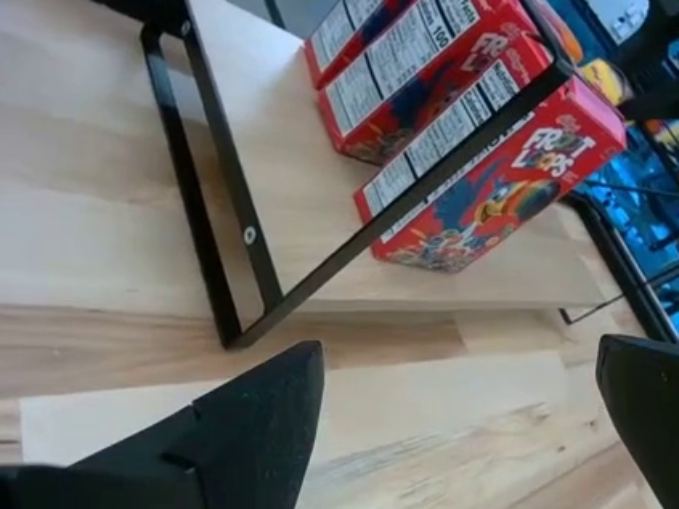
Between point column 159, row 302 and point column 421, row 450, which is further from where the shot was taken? Point column 421, row 450
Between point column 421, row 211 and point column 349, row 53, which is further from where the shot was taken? Point column 349, row 53
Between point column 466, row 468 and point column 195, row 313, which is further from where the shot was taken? Point column 466, row 468
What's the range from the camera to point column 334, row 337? 28.1 cm
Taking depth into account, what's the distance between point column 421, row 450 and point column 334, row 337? 7.8 cm
